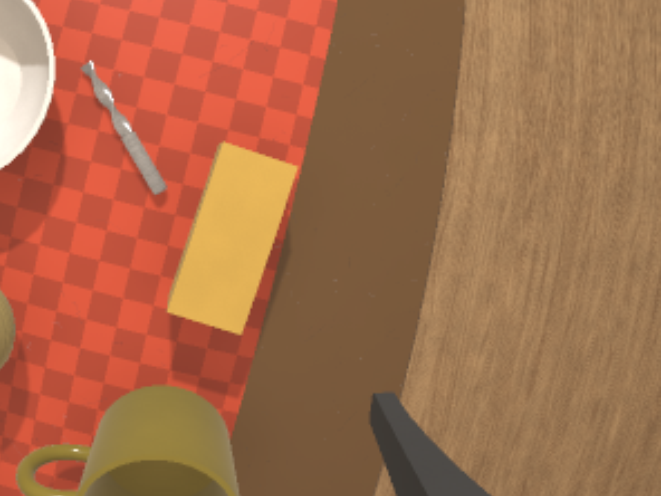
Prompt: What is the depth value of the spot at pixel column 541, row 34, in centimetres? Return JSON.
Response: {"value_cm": 132.1}

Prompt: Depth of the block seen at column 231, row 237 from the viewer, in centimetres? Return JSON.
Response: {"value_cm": 31.2}

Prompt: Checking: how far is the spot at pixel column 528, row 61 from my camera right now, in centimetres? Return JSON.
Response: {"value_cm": 131.9}

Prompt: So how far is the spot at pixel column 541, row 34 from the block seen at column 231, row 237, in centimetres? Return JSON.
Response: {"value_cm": 124.2}

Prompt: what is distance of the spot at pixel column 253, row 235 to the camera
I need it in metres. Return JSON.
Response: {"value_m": 0.315}

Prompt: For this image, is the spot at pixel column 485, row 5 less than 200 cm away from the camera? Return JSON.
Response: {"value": true}

